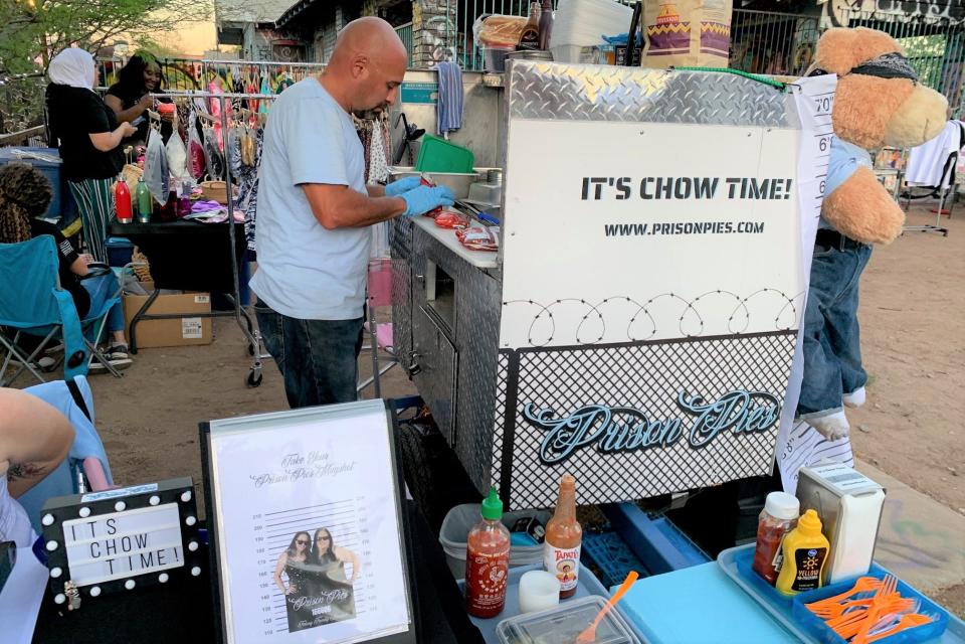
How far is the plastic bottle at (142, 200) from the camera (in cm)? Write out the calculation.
Opposite edges: (141, 177), (141, 223)
True span ≈ 32.1 cm
Apparent span = 223 − 177 = 46 px
Focal length ≈ 690 px
Distance = focal length × true span ÷ apparent span = 690 × 32.1 ÷ 46 = 481.5 cm
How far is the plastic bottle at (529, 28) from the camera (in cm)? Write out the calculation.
Opposite edges: (531, 2), (529, 50)
True span ≈ 21.8 cm
Apparent span = √((531 − 529)² + (50 − 2)²) = 48 px
Distance = focal length × true span ÷ apparent span = 690 × 21.8 ÷ 48 = 313.4 cm
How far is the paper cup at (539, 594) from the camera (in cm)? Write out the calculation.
Opposite edges: (539, 569), (539, 611)
True span ≈ 8.1 cm
Apparent span = 611 − 569 = 42 px
Distance = focal length × true span ÷ apparent span = 690 × 8.1 ÷ 42 = 133.1 cm
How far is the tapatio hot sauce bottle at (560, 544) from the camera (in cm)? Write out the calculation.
Opposite edges: (572, 475), (560, 598)
True span ≈ 25.7 cm
Apparent span = √((572 − 560)² + (598 − 475)²) = 124 px
Distance = focal length × true span ÷ apparent span = 690 × 25.7 ÷ 124 = 143.0 cm
